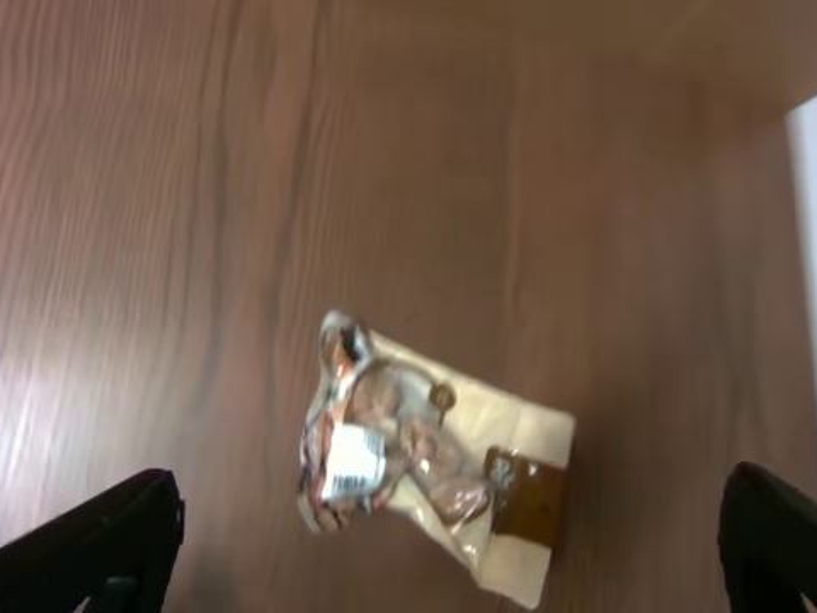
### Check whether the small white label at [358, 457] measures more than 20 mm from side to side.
Yes

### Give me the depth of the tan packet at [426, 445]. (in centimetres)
Roughly 41.0 cm from the viewpoint.

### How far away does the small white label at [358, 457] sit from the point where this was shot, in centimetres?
Looks like 37.5 cm.

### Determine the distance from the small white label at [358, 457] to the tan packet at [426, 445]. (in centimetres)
It's about 5.8 cm.

